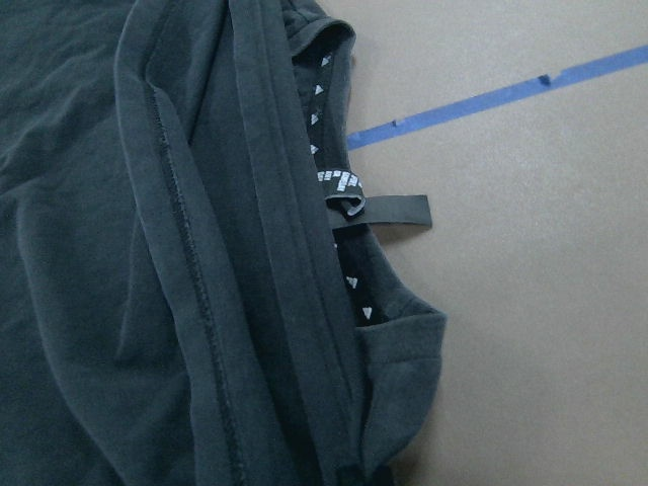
What's the camera depth reading for the point at 262,239? No need to be exact.
21 cm

What's the distance from my viewpoint to the point at 472,56? No need to be exact.
25 cm

Can you tell how far the point at 5,156 is from the camera? No need to be exact.
27 cm

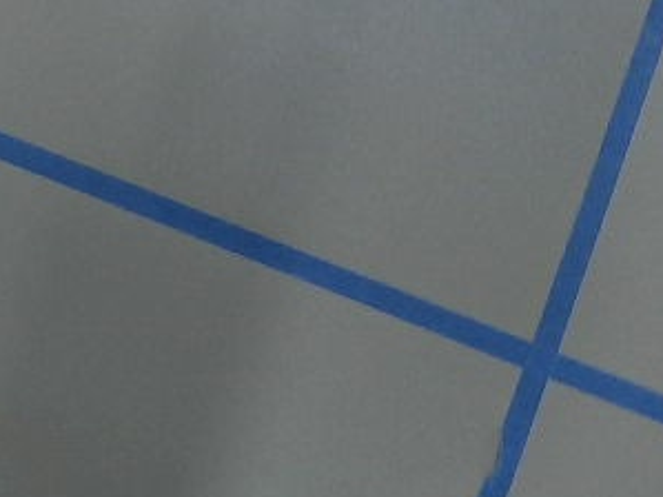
What's the camera depth reading for the point at 315,189? No need to be exact.
39 cm

What's the distance from my viewpoint to the point at 1,280? No need to be exact.
38 cm

Can you tell how far the point at 96,300 is from the camera? No need to be exact.
38 cm

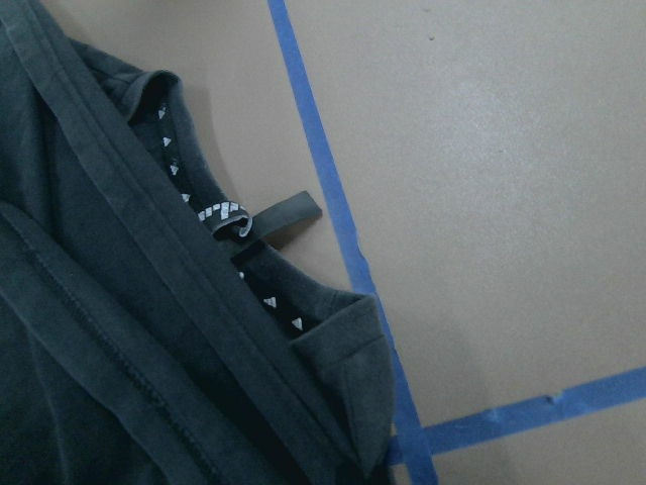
What's the camera depth reading for the point at 130,78? No need to be exact.
27 cm

What's the distance from my viewpoint to the point at 8,283? No need to be exact.
22 cm

Can you tell how far the point at 405,394 is from the camera? No need to be exact.
18 cm

